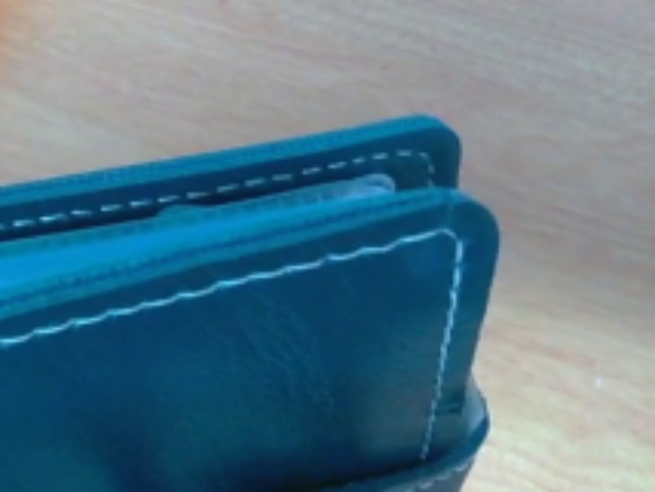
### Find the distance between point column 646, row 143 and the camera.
Roughly 33.5 centimeters

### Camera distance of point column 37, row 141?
Roughly 37.7 centimeters

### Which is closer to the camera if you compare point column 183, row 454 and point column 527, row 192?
Point column 183, row 454

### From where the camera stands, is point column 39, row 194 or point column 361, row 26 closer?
Point column 39, row 194

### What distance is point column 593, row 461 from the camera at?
Roughly 29.9 centimeters

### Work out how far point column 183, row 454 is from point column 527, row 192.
Roughly 28.4 centimeters

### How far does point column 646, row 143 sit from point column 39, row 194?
Roughly 31.7 centimeters

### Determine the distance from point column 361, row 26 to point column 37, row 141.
Roughly 17.8 centimeters

